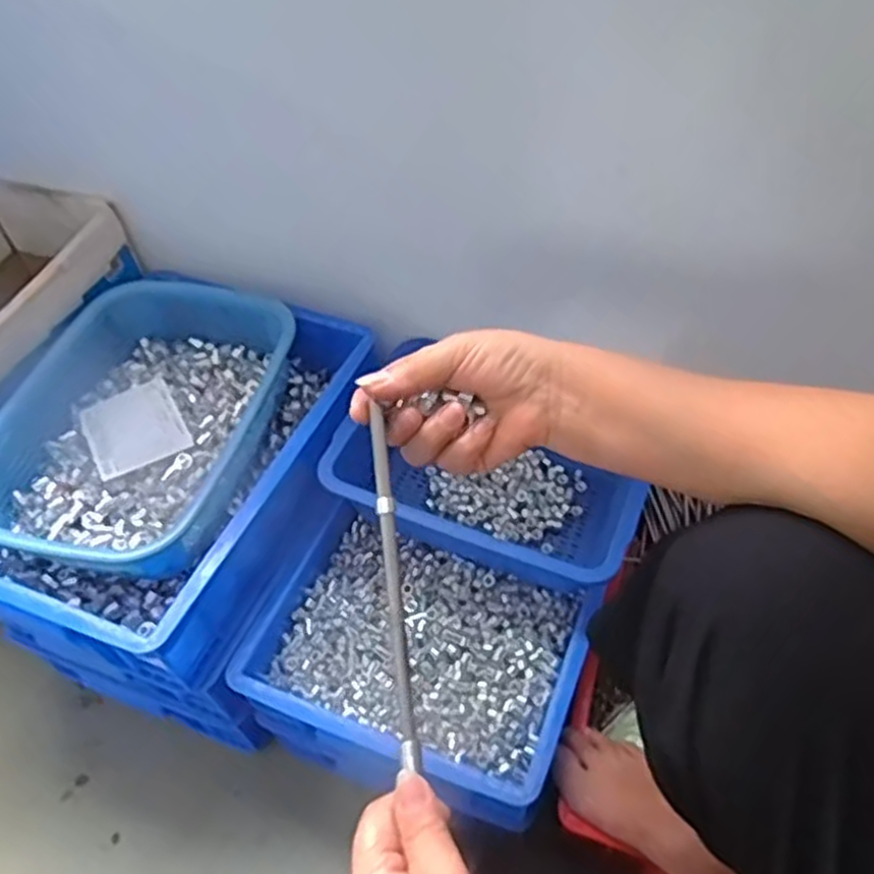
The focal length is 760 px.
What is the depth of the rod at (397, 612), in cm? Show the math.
Opposite edges: (376, 404), (412, 773)
Actual size ≈ 20.1 cm
Size in the image = √((412 - 376)² + (773 - 404)²) = 371 px
Distance from the camera = focal length × actual size / size in the image = 760 × 20.1 / 371 = 41.2 cm
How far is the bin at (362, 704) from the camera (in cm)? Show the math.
Opposite edges: (250, 628), (565, 723)
Actual size ≈ 33.2 cm
Size in the image = √((565 - 250)² + (723 - 628)²) = 329 px
Distance from the camera = focal length × actual size / size in the image = 760 × 33.2 / 329 = 76.7 cm
